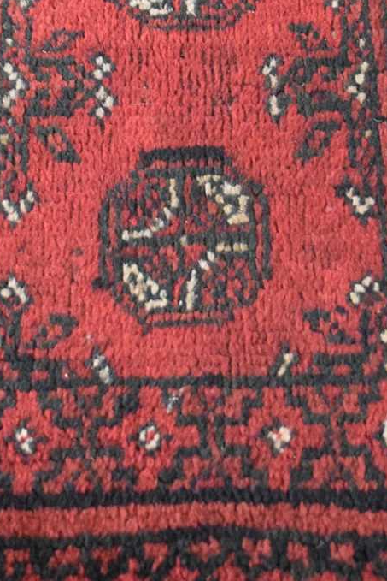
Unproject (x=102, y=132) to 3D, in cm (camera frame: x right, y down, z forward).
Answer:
(-11, -19, 119)

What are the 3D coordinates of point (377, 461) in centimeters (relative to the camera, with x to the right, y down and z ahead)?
(19, 18, 112)

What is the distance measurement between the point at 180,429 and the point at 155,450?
35mm

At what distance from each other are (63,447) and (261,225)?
0.33m

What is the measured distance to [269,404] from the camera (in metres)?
1.13

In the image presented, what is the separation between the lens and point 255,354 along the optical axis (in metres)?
1.14

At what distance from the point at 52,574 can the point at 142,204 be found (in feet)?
1.33

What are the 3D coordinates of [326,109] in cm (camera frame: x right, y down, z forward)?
(16, -21, 119)

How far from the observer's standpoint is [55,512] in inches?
43.8

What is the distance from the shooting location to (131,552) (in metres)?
1.11

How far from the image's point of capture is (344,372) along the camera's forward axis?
1139mm

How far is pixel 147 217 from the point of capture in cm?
117

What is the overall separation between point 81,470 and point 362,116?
1.68ft

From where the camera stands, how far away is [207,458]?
1122 millimetres

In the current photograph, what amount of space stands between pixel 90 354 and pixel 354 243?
12.7 inches

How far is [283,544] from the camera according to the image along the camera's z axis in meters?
1.10

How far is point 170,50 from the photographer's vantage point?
1206 millimetres

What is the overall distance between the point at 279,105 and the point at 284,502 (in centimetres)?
45
